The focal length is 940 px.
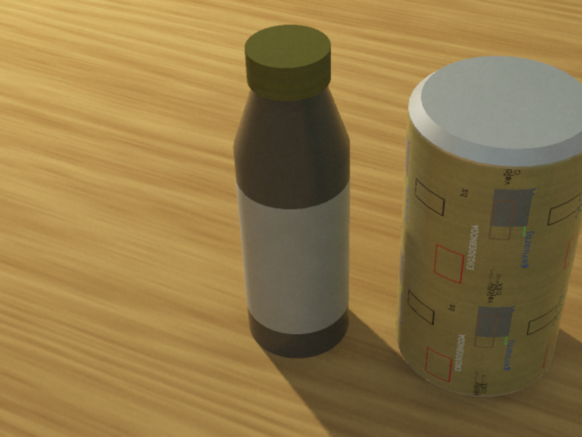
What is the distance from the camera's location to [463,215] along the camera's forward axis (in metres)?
0.317

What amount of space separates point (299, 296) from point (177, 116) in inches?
7.92

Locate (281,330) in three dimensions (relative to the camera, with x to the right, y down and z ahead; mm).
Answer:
(-4, 46, 386)

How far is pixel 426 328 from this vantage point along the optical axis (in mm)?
361

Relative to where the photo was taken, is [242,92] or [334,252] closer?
[334,252]

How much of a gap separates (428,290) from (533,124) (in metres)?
0.076

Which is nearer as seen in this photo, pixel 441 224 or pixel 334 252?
pixel 441 224

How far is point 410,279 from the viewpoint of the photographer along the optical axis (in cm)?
35.8

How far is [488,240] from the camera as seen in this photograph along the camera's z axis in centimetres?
32.0

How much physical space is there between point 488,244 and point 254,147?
0.089 meters

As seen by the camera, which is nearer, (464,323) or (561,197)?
(561,197)

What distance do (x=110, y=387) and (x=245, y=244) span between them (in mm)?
84

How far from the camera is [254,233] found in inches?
14.13

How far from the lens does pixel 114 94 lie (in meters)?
0.560

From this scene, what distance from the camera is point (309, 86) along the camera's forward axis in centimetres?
32.0

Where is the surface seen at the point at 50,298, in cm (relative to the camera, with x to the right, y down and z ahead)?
(-11.0, 3.6, 42.9)

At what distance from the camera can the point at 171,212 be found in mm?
473

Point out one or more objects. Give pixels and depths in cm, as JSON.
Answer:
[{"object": "can", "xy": [488, 222], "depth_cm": 31.5}]
